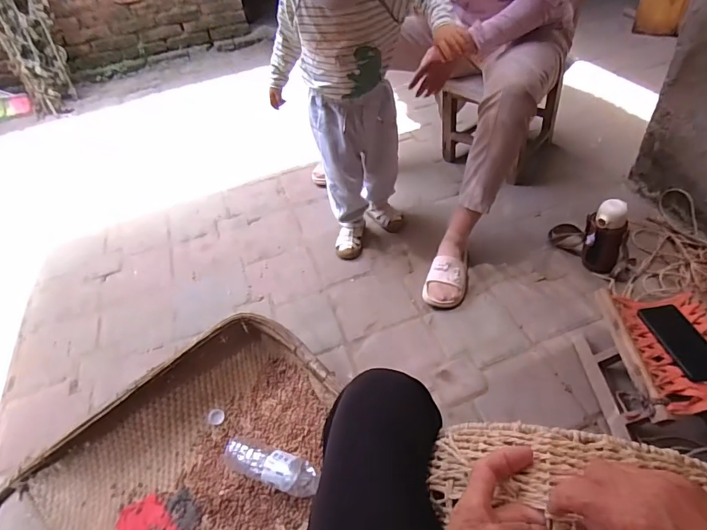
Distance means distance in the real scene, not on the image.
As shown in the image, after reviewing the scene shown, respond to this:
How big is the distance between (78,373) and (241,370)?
495 millimetres

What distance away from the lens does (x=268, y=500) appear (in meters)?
0.85

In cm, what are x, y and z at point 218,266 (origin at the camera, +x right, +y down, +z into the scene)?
(-41.2, 0.4, 139.8)

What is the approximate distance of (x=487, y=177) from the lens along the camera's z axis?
106.2 centimetres

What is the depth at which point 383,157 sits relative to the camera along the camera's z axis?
1.25 metres

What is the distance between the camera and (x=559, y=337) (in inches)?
41.29

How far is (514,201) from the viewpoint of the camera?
1.42 m

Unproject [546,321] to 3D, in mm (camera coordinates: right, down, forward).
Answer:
(490, 144, 1079)

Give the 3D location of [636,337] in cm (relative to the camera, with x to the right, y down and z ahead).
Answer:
(55.0, 14.0, 81.4)

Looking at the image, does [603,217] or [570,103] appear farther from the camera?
[570,103]

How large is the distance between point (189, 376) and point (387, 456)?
2.220ft

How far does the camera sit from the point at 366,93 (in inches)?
41.89

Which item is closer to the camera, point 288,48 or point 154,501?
point 154,501

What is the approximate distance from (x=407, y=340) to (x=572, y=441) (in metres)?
0.73

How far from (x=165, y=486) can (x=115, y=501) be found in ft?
0.29

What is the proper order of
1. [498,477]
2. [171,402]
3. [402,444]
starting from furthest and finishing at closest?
[171,402] → [402,444] → [498,477]

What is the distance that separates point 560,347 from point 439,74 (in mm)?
742

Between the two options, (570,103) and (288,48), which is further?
(570,103)

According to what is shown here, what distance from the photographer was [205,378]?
3.297ft

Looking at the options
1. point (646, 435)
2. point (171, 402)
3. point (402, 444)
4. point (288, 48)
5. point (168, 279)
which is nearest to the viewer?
point (402, 444)

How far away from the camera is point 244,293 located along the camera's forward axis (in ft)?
4.28

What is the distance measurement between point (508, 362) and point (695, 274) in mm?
571

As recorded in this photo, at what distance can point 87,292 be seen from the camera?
138.6cm
